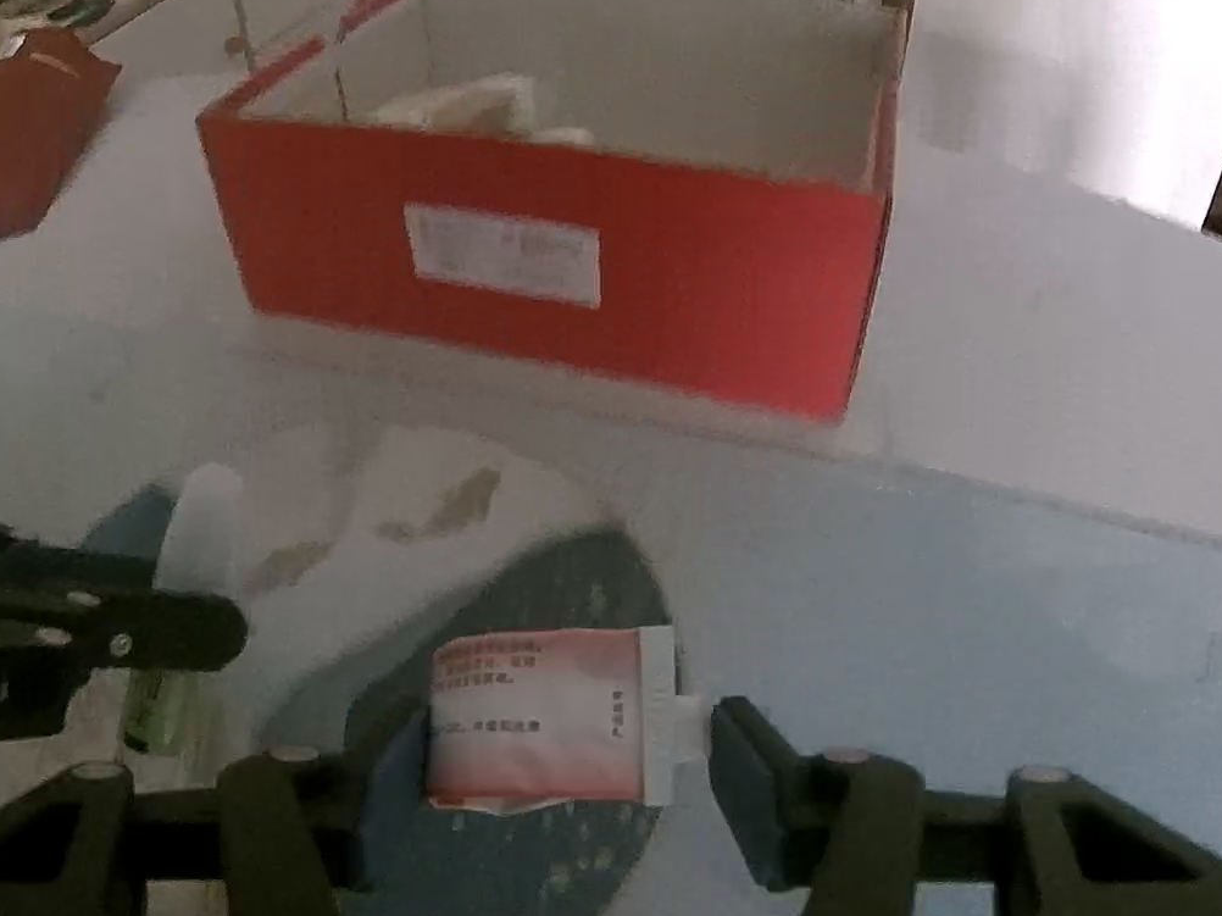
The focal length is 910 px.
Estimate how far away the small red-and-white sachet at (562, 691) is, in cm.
14.1
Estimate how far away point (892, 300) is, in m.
0.405
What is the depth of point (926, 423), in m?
0.352
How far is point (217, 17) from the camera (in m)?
0.895
